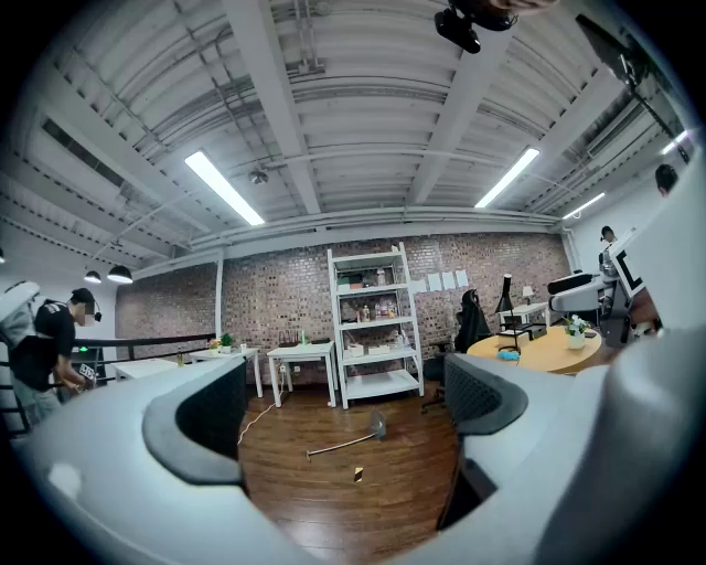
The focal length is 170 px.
- For my depth test, please say which of the spot at (x=381, y=419) and the spot at (x=328, y=359) is the farther object.
= spot at (x=328, y=359)
- Which sits further from the lens, the spot at (x=244, y=312) or the spot at (x=322, y=126)?
= spot at (x=244, y=312)
- In terms of distance to the camera, which is greater: the spot at (x=286, y=349) or the spot at (x=389, y=225)?
= spot at (x=389, y=225)
- Need depth of the spot at (x=320, y=277) from the camera. Measure in metres.
= 2.61
- What's the as-the-crow-flies distance from the spot at (x=381, y=419) to the spot at (x=389, y=225) (metres)?
= 2.72
- Checking: how far is the spot at (x=286, y=349) from the spot at (x=328, y=359) (metres)?
= 0.64
- Straight-line distance, the spot at (x=322, y=126) to the spot at (x=244, y=312) (metres)?
= 2.83
